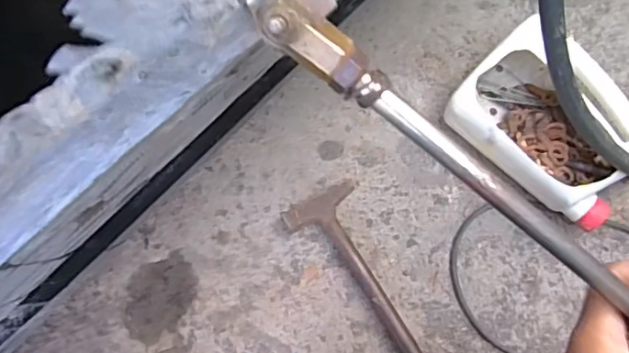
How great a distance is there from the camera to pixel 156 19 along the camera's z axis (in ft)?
0.83

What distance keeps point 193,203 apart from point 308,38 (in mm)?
513

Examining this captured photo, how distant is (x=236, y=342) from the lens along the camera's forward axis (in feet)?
2.36

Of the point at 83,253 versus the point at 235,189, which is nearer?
the point at 83,253

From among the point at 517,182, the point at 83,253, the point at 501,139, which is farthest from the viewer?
the point at 517,182

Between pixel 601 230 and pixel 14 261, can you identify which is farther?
pixel 601 230

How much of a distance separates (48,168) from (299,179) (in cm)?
47.5

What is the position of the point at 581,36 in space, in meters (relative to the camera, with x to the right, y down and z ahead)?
(0.361, -0.191, 0.704)

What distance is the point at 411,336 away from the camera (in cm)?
66.8

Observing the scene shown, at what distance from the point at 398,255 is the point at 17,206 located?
1.594ft

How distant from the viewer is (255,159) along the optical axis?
75.2 cm

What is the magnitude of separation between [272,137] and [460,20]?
11.82 inches

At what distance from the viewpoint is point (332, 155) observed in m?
0.74

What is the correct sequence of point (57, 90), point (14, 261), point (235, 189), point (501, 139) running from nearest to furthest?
point (57, 90)
point (14, 261)
point (501, 139)
point (235, 189)

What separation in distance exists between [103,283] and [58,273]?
357 mm

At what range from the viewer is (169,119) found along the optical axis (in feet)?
1.00

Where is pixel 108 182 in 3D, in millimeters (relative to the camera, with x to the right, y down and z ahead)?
(-104, 3, 316)

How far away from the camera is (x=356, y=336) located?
0.69 meters

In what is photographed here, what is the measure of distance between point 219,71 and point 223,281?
0.47 meters

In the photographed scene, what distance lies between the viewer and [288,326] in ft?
2.33

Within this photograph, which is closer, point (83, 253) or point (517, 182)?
point (83, 253)

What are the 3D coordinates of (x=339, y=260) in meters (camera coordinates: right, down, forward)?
(0.034, 0.106, 0.709)

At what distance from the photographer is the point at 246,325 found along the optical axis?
72.3 cm
